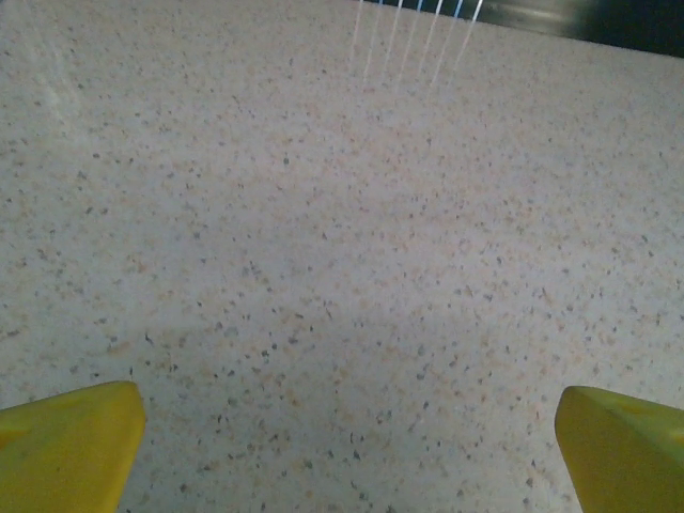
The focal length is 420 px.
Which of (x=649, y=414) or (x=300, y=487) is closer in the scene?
(x=649, y=414)

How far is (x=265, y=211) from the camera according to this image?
0.211 metres

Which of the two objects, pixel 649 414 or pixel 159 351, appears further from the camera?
pixel 159 351

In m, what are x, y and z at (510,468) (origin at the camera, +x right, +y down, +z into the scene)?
(0.062, 0.078, 0.151)

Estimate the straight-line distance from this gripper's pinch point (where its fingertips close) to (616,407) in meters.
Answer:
0.053

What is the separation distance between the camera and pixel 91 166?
8.38 inches

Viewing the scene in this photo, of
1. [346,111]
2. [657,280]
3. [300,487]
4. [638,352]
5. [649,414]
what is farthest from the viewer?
[346,111]

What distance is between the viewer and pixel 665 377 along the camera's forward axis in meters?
0.184

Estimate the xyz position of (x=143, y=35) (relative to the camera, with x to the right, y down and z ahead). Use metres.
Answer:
(-0.144, -0.160, 0.298)

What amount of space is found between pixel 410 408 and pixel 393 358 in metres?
0.021

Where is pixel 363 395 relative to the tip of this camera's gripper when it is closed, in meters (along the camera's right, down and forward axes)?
(0.007, 0.020, 0.067)

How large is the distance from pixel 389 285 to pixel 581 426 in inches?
4.50

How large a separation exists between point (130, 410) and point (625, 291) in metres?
0.229

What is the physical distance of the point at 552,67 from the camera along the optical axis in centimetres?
36.0

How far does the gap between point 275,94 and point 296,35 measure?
0.289ft

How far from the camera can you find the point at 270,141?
24.5 cm

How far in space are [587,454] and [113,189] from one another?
216mm

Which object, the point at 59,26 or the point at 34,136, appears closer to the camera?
the point at 34,136

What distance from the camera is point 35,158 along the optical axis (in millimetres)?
211

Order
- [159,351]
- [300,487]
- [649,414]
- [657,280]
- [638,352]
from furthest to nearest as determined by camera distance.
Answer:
[657,280], [638,352], [159,351], [300,487], [649,414]

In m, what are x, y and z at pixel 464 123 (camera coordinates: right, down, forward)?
(0.084, -0.091, 0.286)

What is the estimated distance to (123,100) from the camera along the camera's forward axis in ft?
0.817

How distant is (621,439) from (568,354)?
4.86 inches

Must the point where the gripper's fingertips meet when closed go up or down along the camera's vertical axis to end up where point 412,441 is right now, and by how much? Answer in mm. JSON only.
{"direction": "down", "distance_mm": 34}

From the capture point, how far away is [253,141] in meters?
0.243

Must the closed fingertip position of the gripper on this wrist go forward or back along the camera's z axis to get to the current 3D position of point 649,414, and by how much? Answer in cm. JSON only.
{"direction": "back", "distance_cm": 1.8}

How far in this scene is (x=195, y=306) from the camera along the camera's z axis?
173mm
